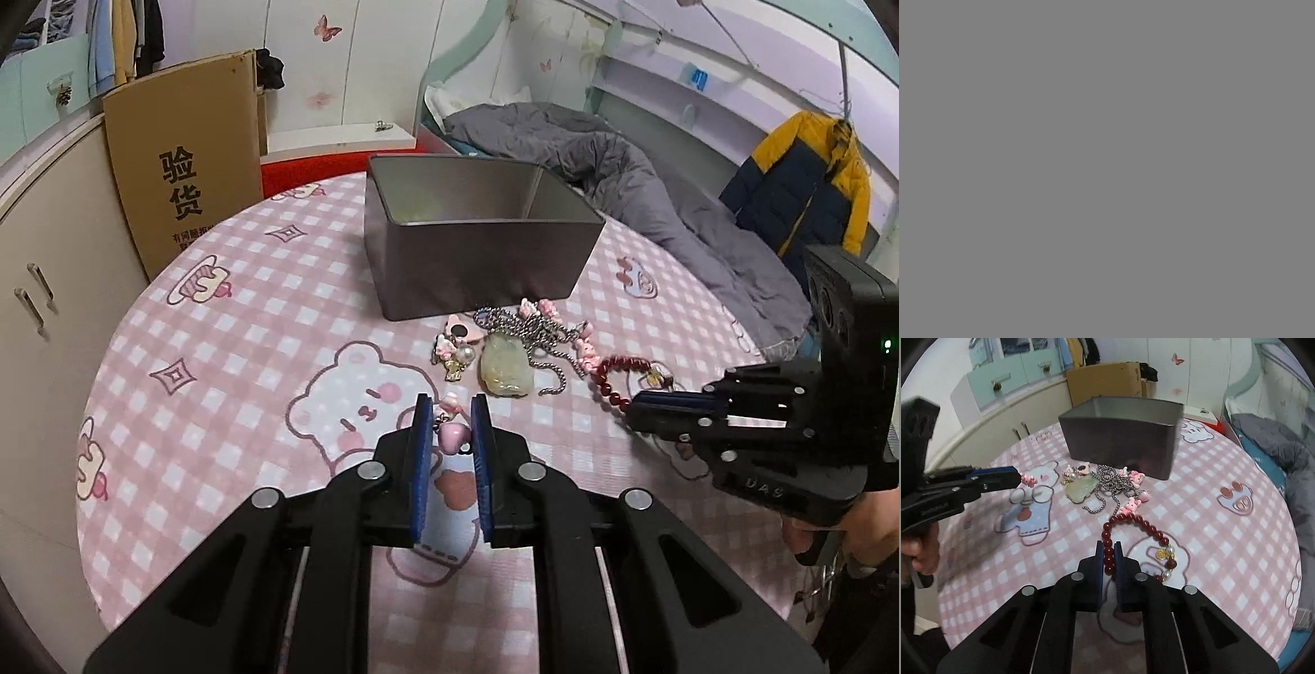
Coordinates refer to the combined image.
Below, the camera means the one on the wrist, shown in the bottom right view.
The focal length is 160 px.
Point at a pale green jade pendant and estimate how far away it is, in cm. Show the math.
Pixel: (1081, 491)
Endpoints: (1069, 499), (1093, 475)
Size in the image = sqrt((1093 - 1069)^2 + (499 - 475)^2) = 34 px
True size ≈ 3.8 cm
Depth = focal length * true size / size in the image = 160 * 3.8 / 34 = 17.9 cm
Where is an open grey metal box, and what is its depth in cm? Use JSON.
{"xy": [1121, 441], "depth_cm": 16.1}
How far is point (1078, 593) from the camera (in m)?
0.07
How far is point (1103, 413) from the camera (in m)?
0.23
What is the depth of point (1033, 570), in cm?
12.6
